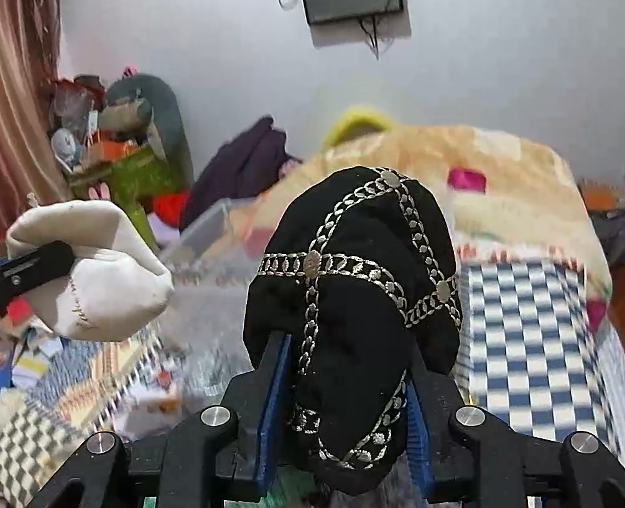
[INFO] depth to pixel (347,147): 950 mm.
[INFO] more distant: pixel (140,80) or pixel (176,450): Pixel (140,80).
[INFO] depth difference (pixel (277,78) farther than pixel (573,203)): 948 mm.
[INFO] pixel (119,15) depth estimate: 1594 mm.
